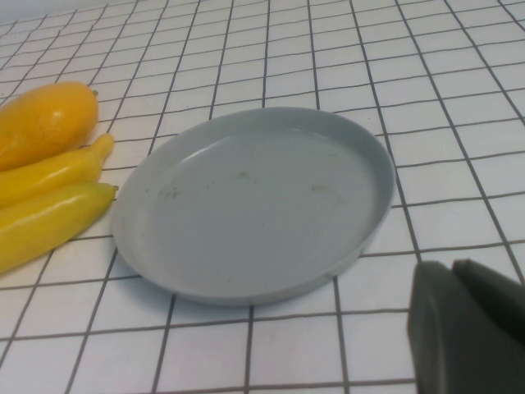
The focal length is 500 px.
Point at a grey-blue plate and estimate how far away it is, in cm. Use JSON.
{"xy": [255, 205], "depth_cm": 35.5}
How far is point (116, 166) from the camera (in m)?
0.43
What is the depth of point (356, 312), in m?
0.28
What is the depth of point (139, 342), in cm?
29.0
